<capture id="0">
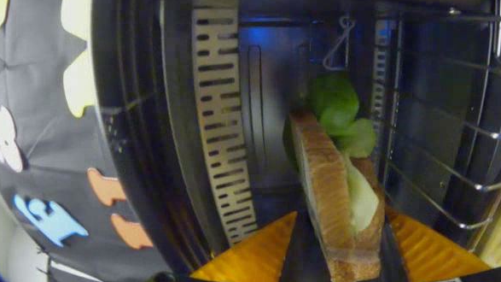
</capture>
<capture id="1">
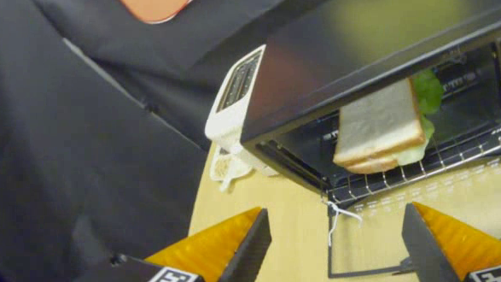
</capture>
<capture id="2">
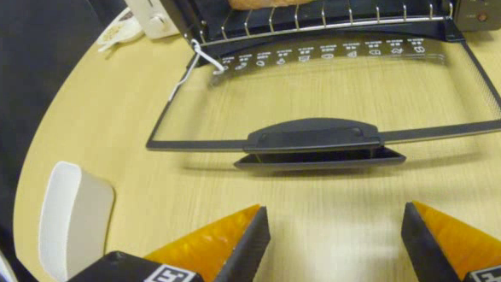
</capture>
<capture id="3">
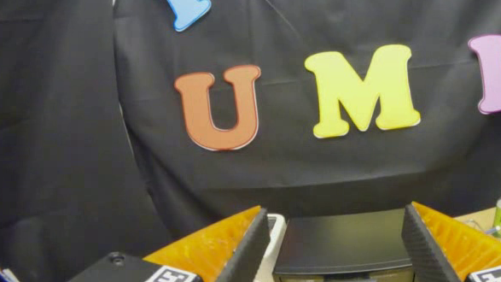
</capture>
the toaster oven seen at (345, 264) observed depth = 0.435 m.
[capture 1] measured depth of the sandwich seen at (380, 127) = 0.259 m.
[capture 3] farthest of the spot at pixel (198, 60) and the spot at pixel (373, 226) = The spot at pixel (198, 60).
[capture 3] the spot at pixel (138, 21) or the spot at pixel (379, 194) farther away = The spot at pixel (138, 21).
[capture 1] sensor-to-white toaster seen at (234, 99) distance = 0.420 m.
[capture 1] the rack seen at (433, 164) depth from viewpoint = 0.259 m.
